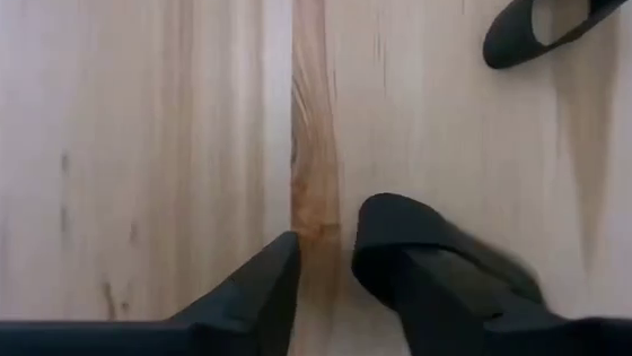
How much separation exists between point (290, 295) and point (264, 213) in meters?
0.03

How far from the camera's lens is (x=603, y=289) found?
12.7cm

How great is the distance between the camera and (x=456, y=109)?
0.402ft

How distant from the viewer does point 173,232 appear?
105 millimetres

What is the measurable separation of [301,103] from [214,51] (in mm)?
30

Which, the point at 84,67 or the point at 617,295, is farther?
the point at 617,295

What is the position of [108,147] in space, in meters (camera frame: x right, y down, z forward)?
(-0.059, -0.009, 0.103)

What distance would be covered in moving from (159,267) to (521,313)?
90 millimetres

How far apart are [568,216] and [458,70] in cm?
6.4

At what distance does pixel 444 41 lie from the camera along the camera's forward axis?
12.4 centimetres

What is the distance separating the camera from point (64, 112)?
0.334 feet

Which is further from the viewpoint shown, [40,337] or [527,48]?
[527,48]

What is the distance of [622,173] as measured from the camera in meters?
0.13

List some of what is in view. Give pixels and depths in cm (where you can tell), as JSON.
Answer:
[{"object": "boards", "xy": [323, 260], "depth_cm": 11.1}, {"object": "small black rubber band", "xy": [395, 233]}]

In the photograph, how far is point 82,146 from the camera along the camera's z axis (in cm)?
10.2

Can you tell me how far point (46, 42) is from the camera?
102 mm

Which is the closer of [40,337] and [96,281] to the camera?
[40,337]

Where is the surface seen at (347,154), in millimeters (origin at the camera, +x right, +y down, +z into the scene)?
(10, -7, 115)
